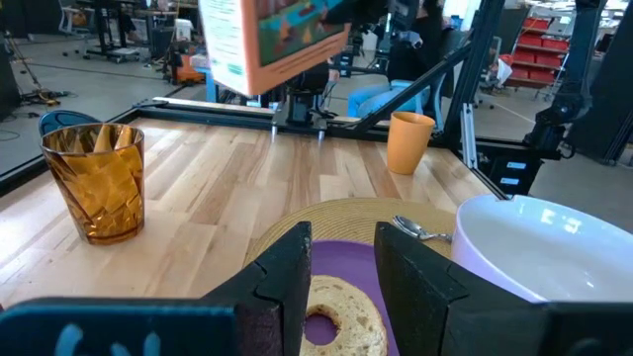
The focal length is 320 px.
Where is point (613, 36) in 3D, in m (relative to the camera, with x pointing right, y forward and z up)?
(3.015, 3.248, 1.479)

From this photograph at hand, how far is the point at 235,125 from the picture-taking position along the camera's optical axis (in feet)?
2.433

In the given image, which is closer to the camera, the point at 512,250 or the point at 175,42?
the point at 512,250

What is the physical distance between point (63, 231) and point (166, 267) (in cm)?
13.9

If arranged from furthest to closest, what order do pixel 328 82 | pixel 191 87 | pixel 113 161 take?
pixel 191 87 > pixel 328 82 > pixel 113 161

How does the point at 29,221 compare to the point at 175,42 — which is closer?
the point at 29,221

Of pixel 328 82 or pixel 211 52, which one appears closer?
pixel 211 52

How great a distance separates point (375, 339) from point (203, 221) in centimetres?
26.0

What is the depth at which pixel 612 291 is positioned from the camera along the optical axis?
29.8 centimetres

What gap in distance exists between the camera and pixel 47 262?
317mm

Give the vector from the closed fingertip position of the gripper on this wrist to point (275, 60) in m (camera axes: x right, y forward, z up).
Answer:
(-0.058, 0.242, 0.151)

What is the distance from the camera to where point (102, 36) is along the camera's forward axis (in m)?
4.841

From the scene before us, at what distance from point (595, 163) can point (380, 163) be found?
417.7cm

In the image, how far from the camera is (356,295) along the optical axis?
28.3 cm

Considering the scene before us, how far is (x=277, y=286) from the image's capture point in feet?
0.207

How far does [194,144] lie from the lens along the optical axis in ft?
2.039

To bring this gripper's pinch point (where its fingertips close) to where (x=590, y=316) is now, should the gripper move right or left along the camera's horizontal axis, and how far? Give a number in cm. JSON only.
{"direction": "right", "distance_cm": 2.0}

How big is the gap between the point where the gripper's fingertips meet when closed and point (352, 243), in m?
0.251

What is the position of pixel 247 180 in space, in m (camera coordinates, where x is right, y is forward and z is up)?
(-0.114, 0.517, 0.001)

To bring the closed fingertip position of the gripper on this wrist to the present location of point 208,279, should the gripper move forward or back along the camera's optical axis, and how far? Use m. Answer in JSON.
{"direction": "forward", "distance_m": 0.212}

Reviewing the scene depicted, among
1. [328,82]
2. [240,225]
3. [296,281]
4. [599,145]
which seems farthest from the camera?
[599,145]

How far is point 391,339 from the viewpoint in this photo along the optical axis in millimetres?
275

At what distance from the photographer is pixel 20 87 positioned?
3.434 m

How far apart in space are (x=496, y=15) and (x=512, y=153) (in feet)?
1.059

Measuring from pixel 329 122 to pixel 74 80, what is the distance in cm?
456.4

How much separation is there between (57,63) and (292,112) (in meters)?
5.263

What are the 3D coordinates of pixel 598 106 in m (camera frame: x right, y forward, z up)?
(3.025, 3.421, 0.805)
